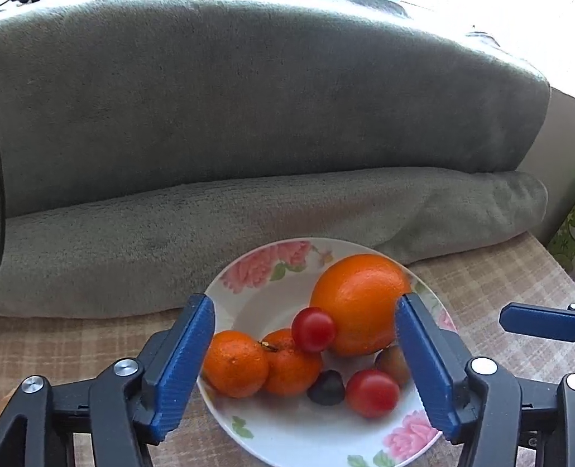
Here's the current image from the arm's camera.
- est. distance the tomato @ (313, 328) to the point at (121, 383): 122mm.
- est. distance the point at (363, 100) to the point at (573, 263): 668mm.
- est. distance the point at (44, 321) to the point at (95, 216): 97mm.
- est. distance the point at (520, 92) to the point at (411, 258): 213mm.
- the tomato @ (313, 328) depth from viewpoint: 180mm.
- deeper of the point at (95, 216) and the point at (411, 258): The point at (411, 258).
